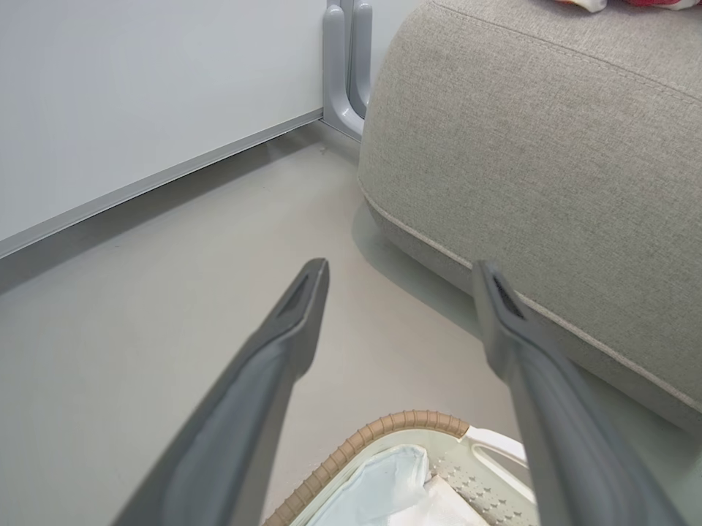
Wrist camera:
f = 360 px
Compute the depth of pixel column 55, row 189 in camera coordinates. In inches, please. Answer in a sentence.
Pixel column 55, row 189 lies at roughly 15.9 in from the camera.

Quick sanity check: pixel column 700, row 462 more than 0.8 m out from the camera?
No

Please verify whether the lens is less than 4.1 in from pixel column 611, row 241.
No

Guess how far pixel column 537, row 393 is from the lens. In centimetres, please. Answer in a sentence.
The camera is separated from pixel column 537, row 393 by 6.8 cm.

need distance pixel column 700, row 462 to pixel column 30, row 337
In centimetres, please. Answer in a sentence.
The direct distance between pixel column 700, row 462 and pixel column 30, row 337 works out to 75.9 cm.

